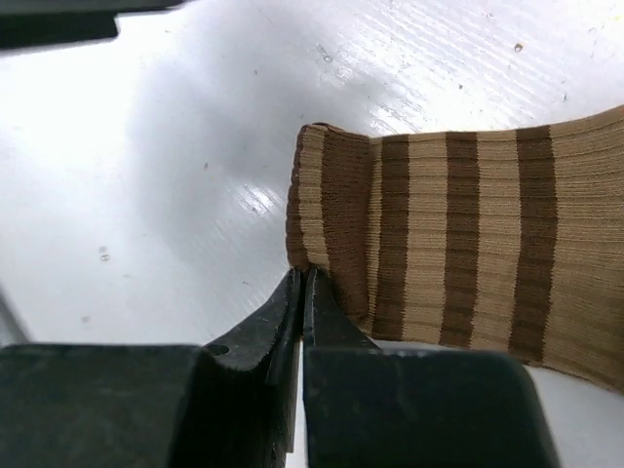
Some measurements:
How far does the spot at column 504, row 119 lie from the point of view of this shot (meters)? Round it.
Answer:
approximately 0.14 meters
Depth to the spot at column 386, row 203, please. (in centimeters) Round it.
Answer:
approximately 15 centimeters
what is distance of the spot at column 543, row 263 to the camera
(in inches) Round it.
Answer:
approximately 5 inches
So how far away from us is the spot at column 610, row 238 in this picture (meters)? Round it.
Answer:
approximately 0.12 meters
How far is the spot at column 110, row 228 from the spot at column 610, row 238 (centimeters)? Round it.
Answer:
approximately 23 centimeters
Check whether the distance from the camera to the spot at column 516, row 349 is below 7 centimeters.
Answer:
no
